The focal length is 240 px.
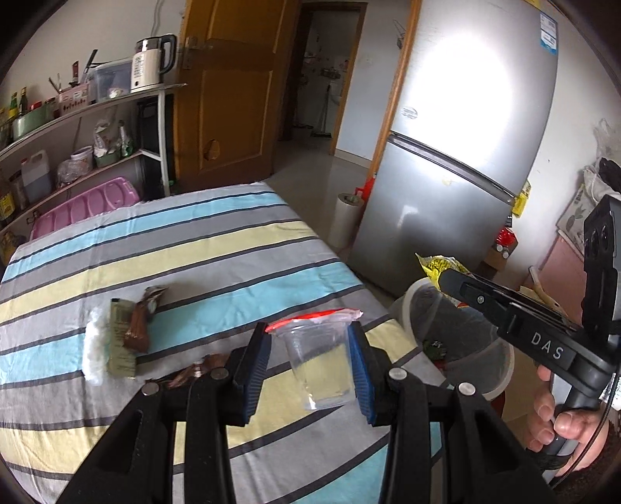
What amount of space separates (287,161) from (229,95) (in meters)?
1.084

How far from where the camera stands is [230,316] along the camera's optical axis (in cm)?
22.3

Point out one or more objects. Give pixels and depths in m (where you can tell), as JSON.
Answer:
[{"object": "clear cup", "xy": [318, 365]}, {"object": "striped table", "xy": [202, 248], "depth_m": 0.286}]

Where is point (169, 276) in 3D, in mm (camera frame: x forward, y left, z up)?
(243, 159, -11)

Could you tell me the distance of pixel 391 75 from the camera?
5.328 ft

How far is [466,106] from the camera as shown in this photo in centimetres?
45.9

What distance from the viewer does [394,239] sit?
839mm

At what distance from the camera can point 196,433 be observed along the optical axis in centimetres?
4.6

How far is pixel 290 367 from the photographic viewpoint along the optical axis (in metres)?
0.194

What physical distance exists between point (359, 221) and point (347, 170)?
4.361ft

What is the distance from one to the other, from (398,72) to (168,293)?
4.542 ft

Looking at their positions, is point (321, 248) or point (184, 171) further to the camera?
point (184, 171)

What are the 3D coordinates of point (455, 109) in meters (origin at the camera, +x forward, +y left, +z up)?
(0.487, -0.437, 0.464)

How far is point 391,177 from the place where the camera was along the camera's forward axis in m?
0.728

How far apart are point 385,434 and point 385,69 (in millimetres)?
2605

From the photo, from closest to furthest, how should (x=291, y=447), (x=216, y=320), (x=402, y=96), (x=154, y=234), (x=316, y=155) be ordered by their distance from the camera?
(x=291, y=447) → (x=216, y=320) → (x=154, y=234) → (x=402, y=96) → (x=316, y=155)

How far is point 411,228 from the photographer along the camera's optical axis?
77.6 centimetres
